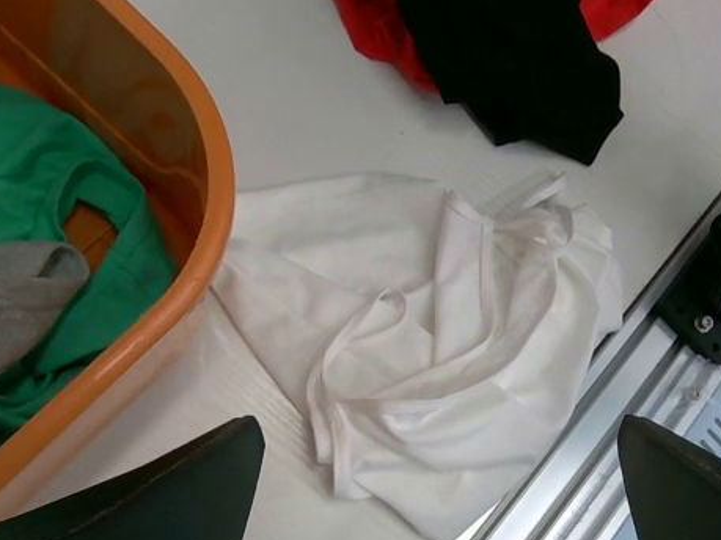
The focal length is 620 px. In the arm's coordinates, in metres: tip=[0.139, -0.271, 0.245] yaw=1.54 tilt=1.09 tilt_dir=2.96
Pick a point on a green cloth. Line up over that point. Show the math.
Green cloth: at (18, 160)
Going straight down, the gripper lands at: (341, 453)
Offset right in the image ≈ -0.172 m
Offset up in the image ≈ 0.147 m
Image right, in the arm's axes = (cos(yaw), sin(yaw)) = (cos(1.54), sin(1.54)) = (0.031, 1.000)
Image up, in the arm's axes = (-sin(yaw), cos(yaw)) = (-1.000, 0.031)
Move = offset right × image right + offset up × image up = -0.172 × (0.031, 1.000) + 0.147 × (-1.000, 0.031) = (-0.152, -0.167) m
Goal = tip + move = (0.139, -0.271) + (-0.152, -0.167) = (-0.013, -0.438) m
Length of the move = √((-0.152)² + (-0.167)²) = 0.226 m
Lined up to begin with (within 0.02 m)? 0.226 ≥ 0.02, so no
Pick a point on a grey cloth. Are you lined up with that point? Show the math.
Grey cloth: at (3, 292)
Going straight down, the gripper lands at: (341, 453)
Offset right in the image ≈ -0.155 m
Offset up in the image ≈ 0.066 m
Image right, in the arm's axes = (cos(yaw), sin(yaw)) = (cos(1.54), sin(1.54)) = (0.031, 1.000)
Image up, in the arm's axes = (-sin(yaw), cos(yaw)) = (-1.000, 0.031)
Move = offset right × image right + offset up × image up = -0.155 × (0.031, 1.000) + 0.066 × (-1.000, 0.031) = (-0.071, -0.153) m
Goal = tip + move = (0.139, -0.271) + (-0.071, -0.153) = (0.068, -0.424) m
Length of the move = √((-0.071)² + (-0.153)²) = 0.169 m
Lined up (within 0.02 m)? 0.169 ≥ 0.02, so no
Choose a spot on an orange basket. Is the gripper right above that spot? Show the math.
Orange basket: at (58, 35)
Going straight down, the gripper lands at: (341, 453)
Offset right in the image ≈ -0.135 m
Offset up in the image ≈ 0.175 m
Image right, in the arm's axes = (cos(yaw), sin(yaw)) = (cos(1.54), sin(1.54)) = (0.031, 1.000)
Image up, in the arm's axes = (-sin(yaw), cos(yaw)) = (-1.000, 0.031)
Move = offset right × image right + offset up × image up = -0.135 × (0.031, 1.000) + 0.175 × (-1.000, 0.031) = (-0.179, -0.130) m
Goal = tip + move = (0.139, -0.271) + (-0.179, -0.130) = (-0.040, -0.401) m
Length of the move = √((-0.179)² + (-0.130)²) = 0.221 m
Lined up (within 0.02 m)? 0.221 ≥ 0.02, so no
